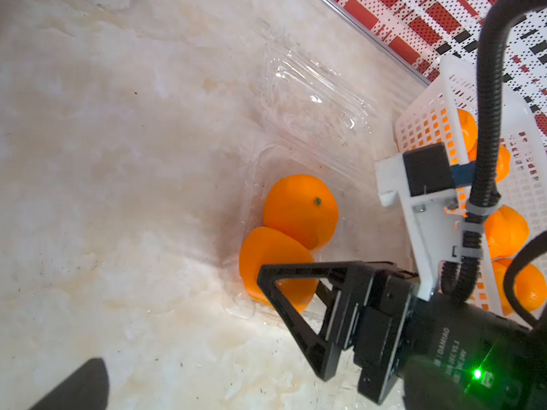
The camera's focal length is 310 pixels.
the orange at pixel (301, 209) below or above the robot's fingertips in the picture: above
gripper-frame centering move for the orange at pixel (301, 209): right: 4.2 cm and down: 4.5 cm
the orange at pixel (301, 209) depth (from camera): 28.2 cm
